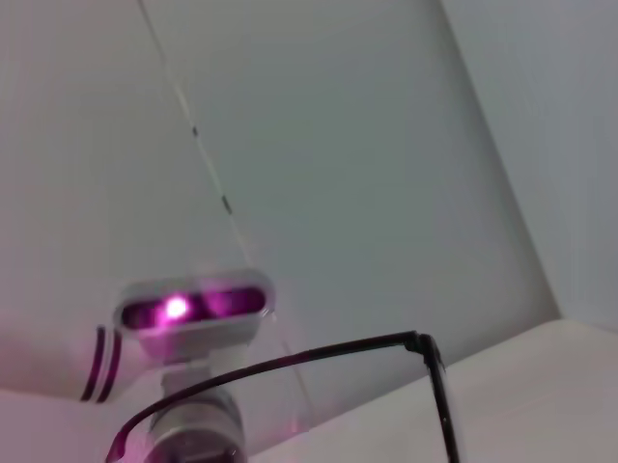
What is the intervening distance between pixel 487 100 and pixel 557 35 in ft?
0.566

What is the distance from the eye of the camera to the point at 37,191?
673 mm

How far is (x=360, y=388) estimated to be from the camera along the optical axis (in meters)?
0.794

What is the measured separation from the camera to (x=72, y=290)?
0.690 metres

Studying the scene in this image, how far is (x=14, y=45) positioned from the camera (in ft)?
2.151

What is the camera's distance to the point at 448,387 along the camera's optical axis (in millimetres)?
766

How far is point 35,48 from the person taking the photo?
0.661 meters

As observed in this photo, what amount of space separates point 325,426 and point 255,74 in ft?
1.522

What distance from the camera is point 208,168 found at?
71.6 cm

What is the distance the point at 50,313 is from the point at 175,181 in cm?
20.9

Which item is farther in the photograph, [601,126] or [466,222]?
[466,222]

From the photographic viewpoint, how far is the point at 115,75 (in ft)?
2.238

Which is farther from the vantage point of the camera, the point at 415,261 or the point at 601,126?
the point at 415,261

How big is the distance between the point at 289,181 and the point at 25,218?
1.011ft

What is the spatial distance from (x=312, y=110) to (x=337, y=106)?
0.110 ft

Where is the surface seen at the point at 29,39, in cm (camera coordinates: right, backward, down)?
(-31.9, -65.9, -21.7)

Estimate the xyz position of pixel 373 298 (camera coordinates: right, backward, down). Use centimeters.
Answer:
(7.7, -77.8, 8.7)

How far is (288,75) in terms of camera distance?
72.8 centimetres

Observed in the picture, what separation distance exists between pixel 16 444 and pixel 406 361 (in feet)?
1.625

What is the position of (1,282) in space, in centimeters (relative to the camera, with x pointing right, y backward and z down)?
(-35.7, -67.1, 5.6)
